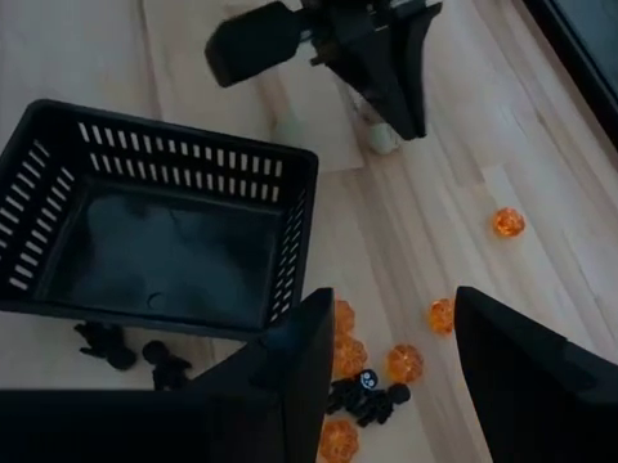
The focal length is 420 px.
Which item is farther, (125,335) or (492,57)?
(492,57)

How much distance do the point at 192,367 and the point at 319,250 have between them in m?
0.104

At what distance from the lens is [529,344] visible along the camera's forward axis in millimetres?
69

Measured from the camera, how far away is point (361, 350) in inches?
9.81

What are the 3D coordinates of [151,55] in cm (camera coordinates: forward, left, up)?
(33.0, 11.8, 13.3)

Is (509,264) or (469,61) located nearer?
(509,264)

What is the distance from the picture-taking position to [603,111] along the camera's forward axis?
14.57 inches

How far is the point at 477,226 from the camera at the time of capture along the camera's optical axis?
0.305m

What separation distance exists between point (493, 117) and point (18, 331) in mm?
372

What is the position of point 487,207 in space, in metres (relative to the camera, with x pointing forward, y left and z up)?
(0.314, -0.139, 0.019)

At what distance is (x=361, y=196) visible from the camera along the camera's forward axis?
0.302 meters

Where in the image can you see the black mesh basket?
(130, 232)

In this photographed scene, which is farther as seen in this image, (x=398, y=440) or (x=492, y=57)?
(x=492, y=57)

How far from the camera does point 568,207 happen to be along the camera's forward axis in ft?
1.069

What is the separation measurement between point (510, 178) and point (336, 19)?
20.1 cm

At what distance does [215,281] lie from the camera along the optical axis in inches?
10.25

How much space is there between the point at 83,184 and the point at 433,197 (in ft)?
0.772

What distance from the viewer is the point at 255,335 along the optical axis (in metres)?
0.216
